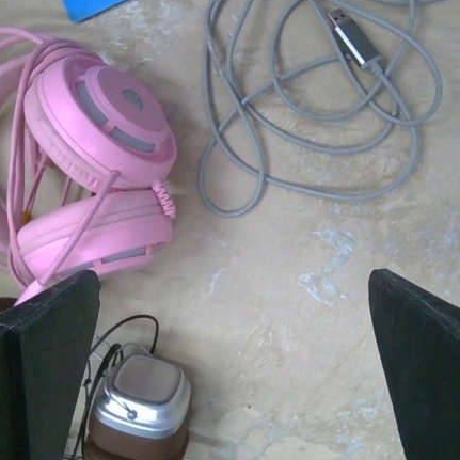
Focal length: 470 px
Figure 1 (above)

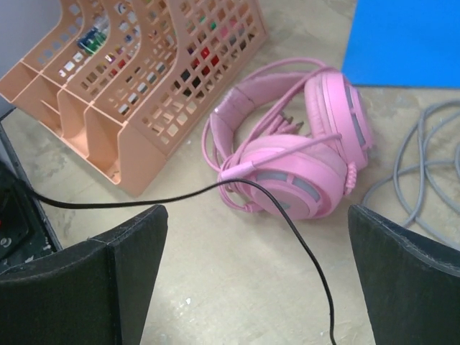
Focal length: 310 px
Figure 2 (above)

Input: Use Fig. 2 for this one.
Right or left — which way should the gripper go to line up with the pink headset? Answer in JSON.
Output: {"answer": "right"}
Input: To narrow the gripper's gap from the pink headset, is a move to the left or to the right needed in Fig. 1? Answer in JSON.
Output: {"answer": "left"}
